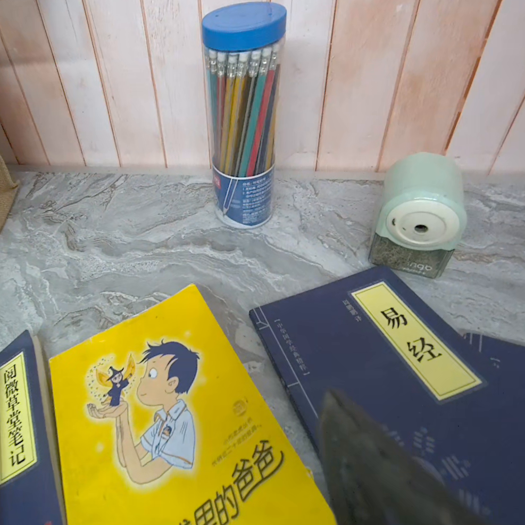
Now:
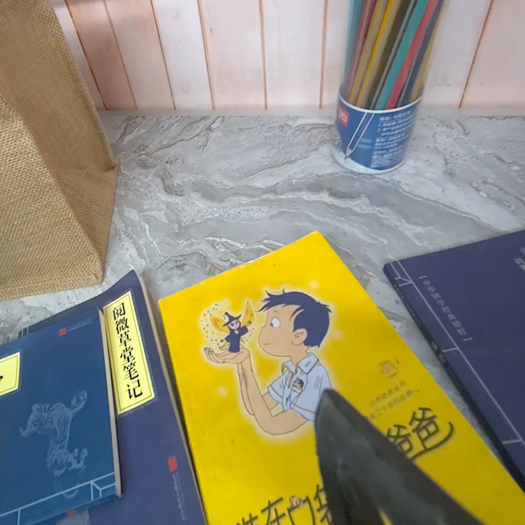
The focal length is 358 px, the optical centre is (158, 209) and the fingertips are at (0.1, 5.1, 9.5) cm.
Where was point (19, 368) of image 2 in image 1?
out of view
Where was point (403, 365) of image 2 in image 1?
[251, 403]
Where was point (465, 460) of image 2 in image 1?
[290, 484]
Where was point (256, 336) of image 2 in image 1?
[135, 388]
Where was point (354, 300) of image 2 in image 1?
[217, 346]
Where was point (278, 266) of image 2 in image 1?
[159, 318]
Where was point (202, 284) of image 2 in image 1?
[91, 340]
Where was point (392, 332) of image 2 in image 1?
[245, 373]
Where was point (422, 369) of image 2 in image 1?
[265, 406]
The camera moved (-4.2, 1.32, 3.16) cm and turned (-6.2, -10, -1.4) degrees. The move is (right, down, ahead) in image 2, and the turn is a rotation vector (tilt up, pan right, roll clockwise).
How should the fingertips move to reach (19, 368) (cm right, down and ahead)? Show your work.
In image 1: out of view, so can't triangulate
Estimated depth ~ 30.1 cm
Right of the camera ~ -11.7 cm
Down from the camera ~ 12.5 cm
From the fingertips = (right, down, depth) - fingertips = (-11.7, 12.5, 30.1) - (0.1, 5.1, 9.5) = (-11.8, 7.4, 20.6) cm
Between the fingers? no
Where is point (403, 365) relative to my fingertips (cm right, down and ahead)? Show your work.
In image 1: (251, 403)
Lens distortion: small
With the camera's turn undone = (251, 403) rotated by (6.2, 10, 1.4) degrees = (310, 368)
Shift in x = 310 - 403 = -93 px
Pixels from centre = 310 - 158 = 152 px
Depth = (focal length * move right - pixels from centre * move ahead) / shift = (358 * (-4.2) - 152 * 3.16) / (-93) = (-1503.6 - 480.32) / (-93) = -1983.92 / (-93) = 21.3 cm
Right of the camera ~ 14.7 cm
Down from the camera ~ 8.7 cm
From the fingertips = (right, down, depth) - fingertips = (14.7, 8.7, 21.3) - (0.1, 5.1, 9.5) = (14.6, 3.6, 11.8) cm
Between the fingers? no
